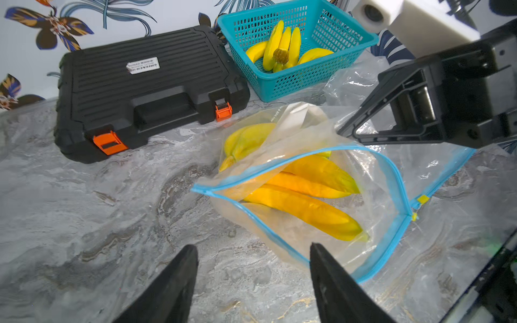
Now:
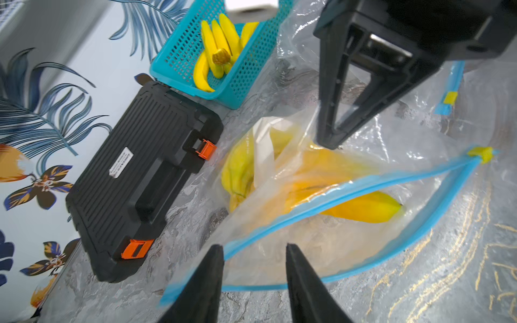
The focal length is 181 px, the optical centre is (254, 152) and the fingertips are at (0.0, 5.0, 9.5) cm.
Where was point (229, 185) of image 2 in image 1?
[230, 147]
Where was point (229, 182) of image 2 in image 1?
[233, 145]
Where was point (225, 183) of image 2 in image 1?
[227, 145]
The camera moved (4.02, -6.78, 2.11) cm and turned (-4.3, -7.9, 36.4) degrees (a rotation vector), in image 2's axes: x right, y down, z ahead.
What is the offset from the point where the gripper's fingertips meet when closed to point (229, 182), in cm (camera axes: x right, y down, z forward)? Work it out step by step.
Match in image 1: (233, 145)
Lens distortion: small, but non-square pixels can throw off triangulation
Depth by eye ≈ 30.4 cm
Right of the camera ≈ -4.3 cm
Down from the camera ≈ 4.6 cm
From the fingertips = (right, down, depth) - fingertips = (-4.3, 4.6, 30.4) - (0.0, 5.0, 9.5) = (-4.3, -0.4, 20.9) cm
Between the fingers? no
